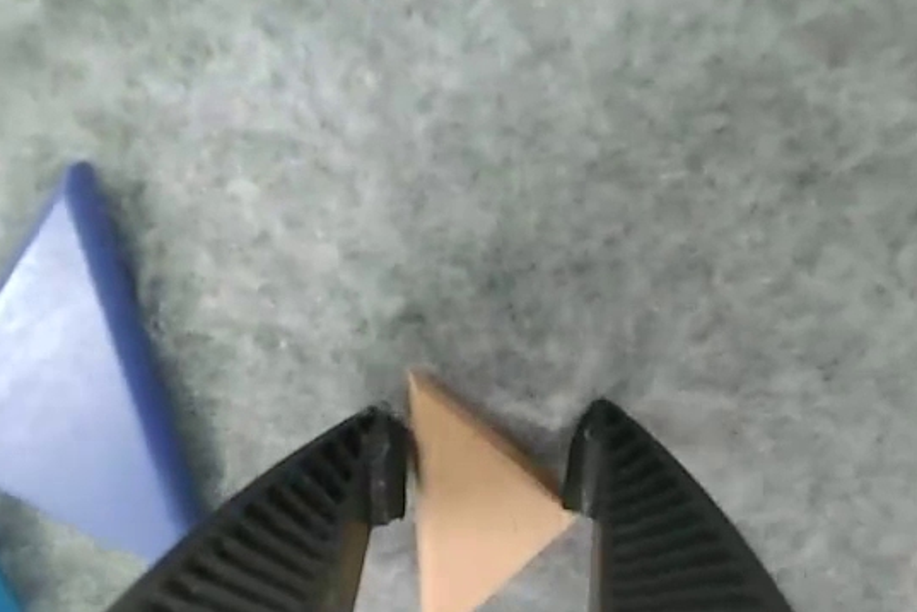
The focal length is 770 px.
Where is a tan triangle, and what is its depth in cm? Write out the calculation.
Location: (475, 518)
Endpoints: (416, 509), (561, 501)
Size in the image = sqrt((561 - 416)^2 + (509 - 501)^2) = 145 px
Physical size ≈ 2.2 cm
Distance = focal length * physical size / size in the image = 770 * 2.2 / 145 = 11.7 cm
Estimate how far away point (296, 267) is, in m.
0.108
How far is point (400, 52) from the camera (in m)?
0.098
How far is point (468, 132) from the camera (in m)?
0.101
